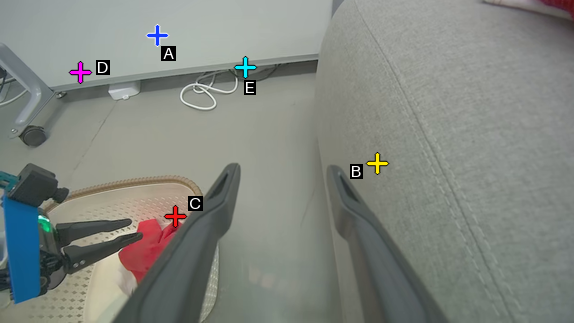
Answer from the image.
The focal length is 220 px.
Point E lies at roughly 28.7 inches from the camera.
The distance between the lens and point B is 6.7 inches.
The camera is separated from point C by 16.6 inches.
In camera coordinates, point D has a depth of 25.5 inches.
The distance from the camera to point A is 23.0 inches.
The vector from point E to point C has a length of 20.8 inches.
